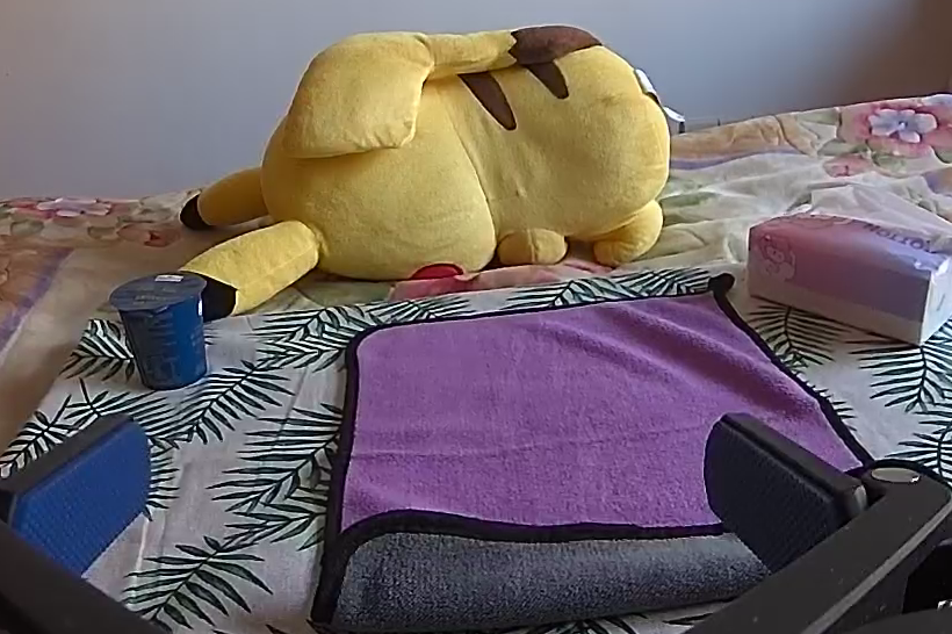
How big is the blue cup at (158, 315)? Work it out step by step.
True size ≈ 7.8 cm
Opposite edges: (157, 275), (161, 389)
Apparent size = √((161 - 157)² + (389 - 275)²) = 114 px
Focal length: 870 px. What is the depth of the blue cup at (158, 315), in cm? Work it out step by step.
Depth = focal length × true size / apparent size = 870 × 7.8 / 114 = 59.5 cm
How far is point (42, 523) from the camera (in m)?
0.100
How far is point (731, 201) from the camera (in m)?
0.883
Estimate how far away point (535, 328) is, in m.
0.599
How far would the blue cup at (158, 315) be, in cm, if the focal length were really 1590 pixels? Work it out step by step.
Depth = focal length × true size / apparent size = 1590 × 7.8 / 114 = 108.8 cm
